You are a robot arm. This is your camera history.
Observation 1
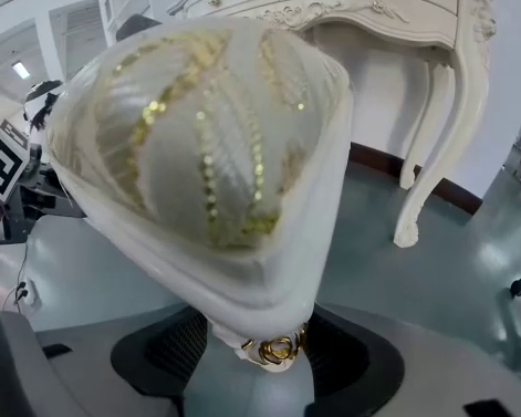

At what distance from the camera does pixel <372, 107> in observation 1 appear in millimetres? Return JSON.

{"answer_mm": 625}

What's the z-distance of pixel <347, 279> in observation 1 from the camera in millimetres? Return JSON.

{"answer_mm": 400}

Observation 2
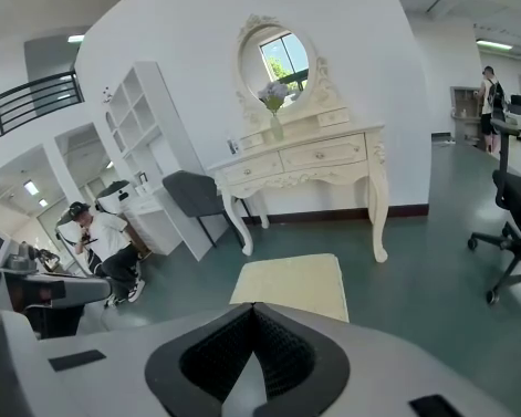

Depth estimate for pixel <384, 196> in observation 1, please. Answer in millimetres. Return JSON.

{"answer_mm": 621}

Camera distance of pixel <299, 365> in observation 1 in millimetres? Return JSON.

{"answer_mm": 256}

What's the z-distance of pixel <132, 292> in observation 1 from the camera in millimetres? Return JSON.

{"answer_mm": 362}

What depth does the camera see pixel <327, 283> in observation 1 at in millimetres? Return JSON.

{"answer_mm": 399}

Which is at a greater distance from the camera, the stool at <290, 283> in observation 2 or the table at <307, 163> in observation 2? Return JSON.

{"answer": "table"}

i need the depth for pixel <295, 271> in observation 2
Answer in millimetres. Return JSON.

{"answer_mm": 543}

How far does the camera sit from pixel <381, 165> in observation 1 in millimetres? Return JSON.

{"answer_mm": 735}

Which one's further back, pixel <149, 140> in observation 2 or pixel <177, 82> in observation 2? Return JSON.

{"answer": "pixel <149, 140> in observation 2"}

